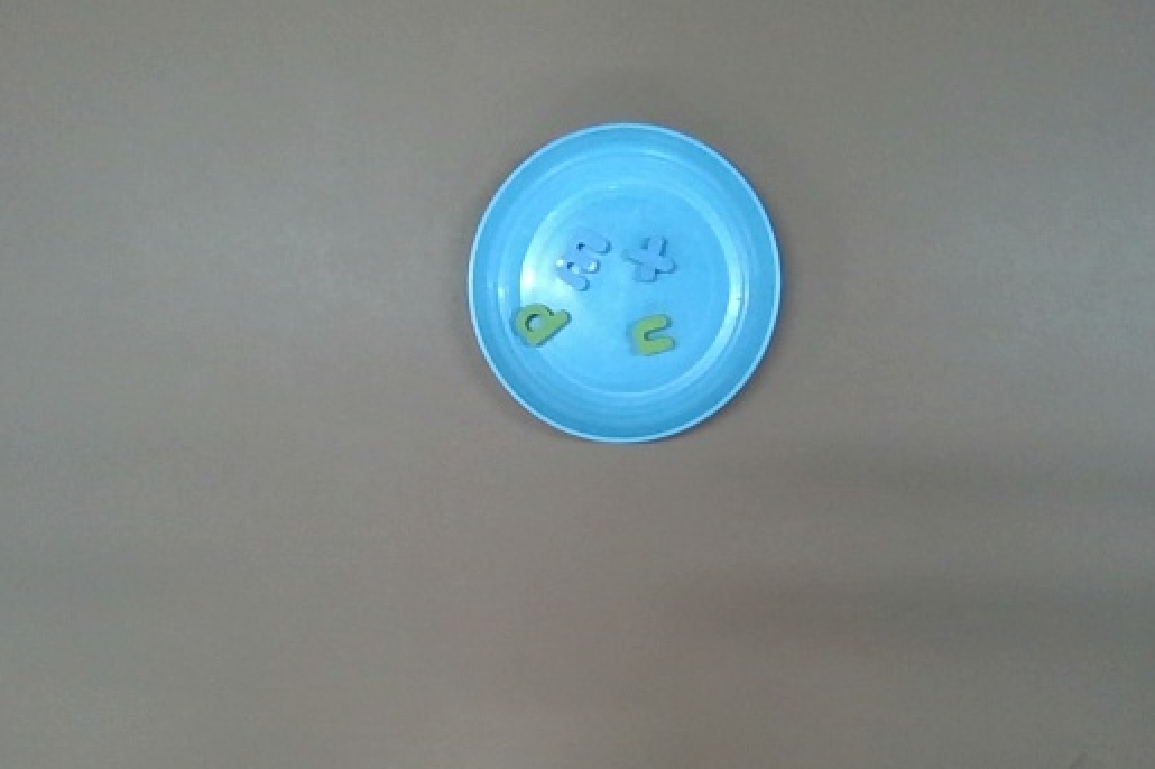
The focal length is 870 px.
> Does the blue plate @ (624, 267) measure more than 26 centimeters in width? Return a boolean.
False
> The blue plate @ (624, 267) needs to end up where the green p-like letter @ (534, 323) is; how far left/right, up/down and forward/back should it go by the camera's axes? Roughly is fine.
Left by 6 centimeters / down by 4 centimeters / forward by 1 centimeter.
